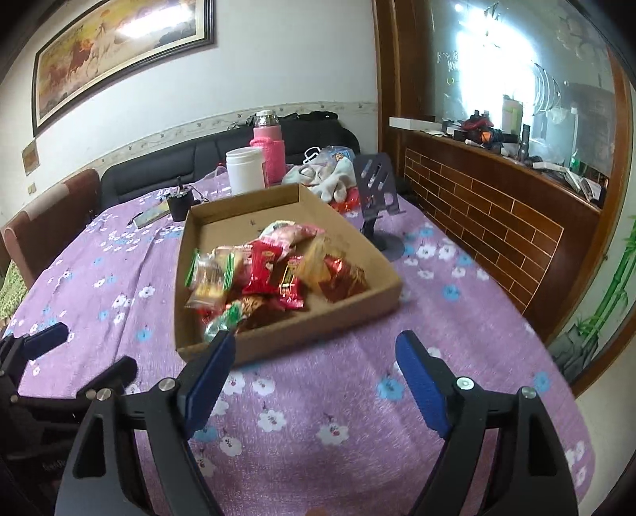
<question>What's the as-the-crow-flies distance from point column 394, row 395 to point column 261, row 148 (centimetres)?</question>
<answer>50.1 centimetres</answer>
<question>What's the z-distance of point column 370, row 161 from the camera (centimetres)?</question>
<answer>27.6 centimetres</answer>
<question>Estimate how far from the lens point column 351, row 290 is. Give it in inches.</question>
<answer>9.0 inches</answer>
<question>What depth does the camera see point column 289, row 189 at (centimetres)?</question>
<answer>42.9 centimetres</answer>
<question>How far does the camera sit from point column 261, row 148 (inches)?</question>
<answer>18.5 inches</answer>
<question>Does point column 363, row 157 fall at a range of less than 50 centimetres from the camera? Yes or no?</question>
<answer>Yes</answer>
